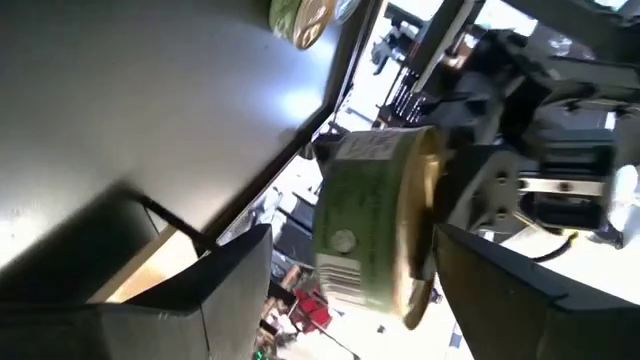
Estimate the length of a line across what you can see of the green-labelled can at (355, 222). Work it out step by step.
Real span ~ 4.7 cm
Edge pixels: (314, 220), (419, 227)
Apparent span = sqrt((419 - 314)**2 + (227 - 220)**2) = 105 px
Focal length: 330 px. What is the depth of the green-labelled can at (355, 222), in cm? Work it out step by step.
Distance = focal length * real span / apparent span = 330 * 4.7 / 105 = 14.8 cm
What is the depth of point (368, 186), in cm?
14.0
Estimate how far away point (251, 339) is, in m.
0.09
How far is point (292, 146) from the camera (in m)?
0.66
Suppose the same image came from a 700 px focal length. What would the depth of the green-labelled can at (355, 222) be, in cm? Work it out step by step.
Distance = focal length * real span / apparent span = 700 * 4.7 / 105 = 31.3 cm
